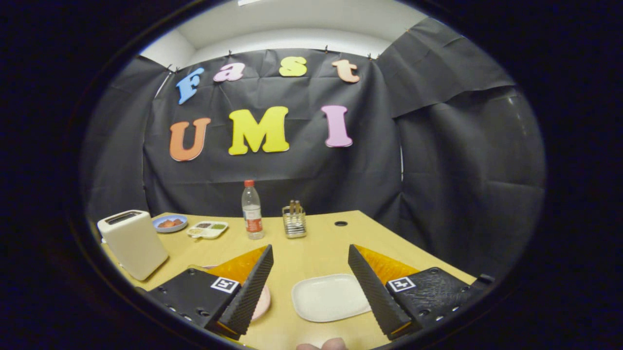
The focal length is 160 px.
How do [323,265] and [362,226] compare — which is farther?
[362,226]

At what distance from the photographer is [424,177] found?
730 mm

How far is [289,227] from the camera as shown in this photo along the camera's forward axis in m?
0.51

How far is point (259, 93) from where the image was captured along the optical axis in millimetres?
806

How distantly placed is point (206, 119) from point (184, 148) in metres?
0.26

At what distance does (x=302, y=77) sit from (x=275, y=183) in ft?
2.72

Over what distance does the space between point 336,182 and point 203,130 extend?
36.23 inches

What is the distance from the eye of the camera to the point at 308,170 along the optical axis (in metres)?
0.89

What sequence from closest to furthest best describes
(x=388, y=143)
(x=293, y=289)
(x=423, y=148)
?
(x=293, y=289), (x=423, y=148), (x=388, y=143)

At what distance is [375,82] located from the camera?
2.962 ft

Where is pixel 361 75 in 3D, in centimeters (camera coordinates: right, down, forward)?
(34.2, -88.5, 89.6)

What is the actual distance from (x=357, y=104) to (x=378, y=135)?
0.28m

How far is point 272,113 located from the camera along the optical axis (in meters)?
0.84

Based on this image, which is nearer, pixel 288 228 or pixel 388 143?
pixel 288 228

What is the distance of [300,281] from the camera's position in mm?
252

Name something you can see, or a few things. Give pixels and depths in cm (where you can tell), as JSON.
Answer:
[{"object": "white tray", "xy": [328, 297]}, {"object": "wooden table", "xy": [321, 242], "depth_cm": 45.6}, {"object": "toaster", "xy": [132, 242]}, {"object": "bottle", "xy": [251, 210], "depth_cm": 47.8}]

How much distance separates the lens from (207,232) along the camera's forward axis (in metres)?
0.46

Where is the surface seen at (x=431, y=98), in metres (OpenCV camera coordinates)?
(0.612, -0.475, 0.542)
